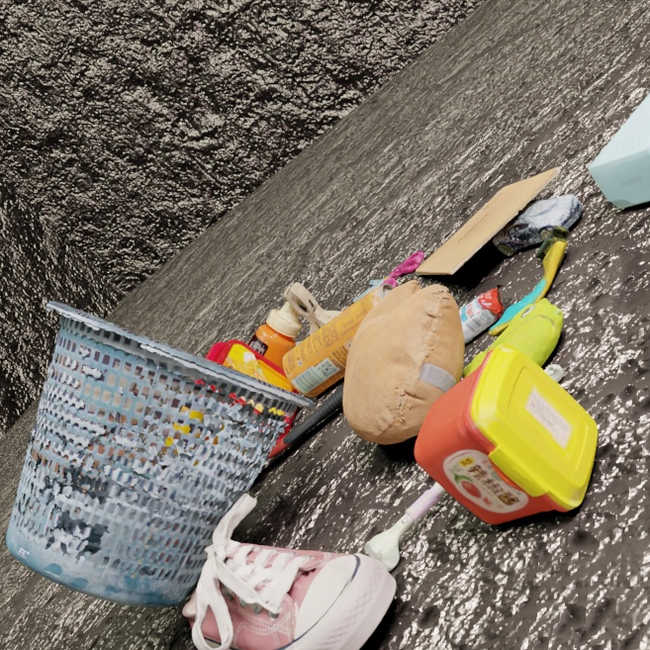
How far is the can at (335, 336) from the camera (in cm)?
96.7
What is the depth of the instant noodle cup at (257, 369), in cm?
99.6
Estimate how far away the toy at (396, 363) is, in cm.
77.4
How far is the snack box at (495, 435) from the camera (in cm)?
55.0
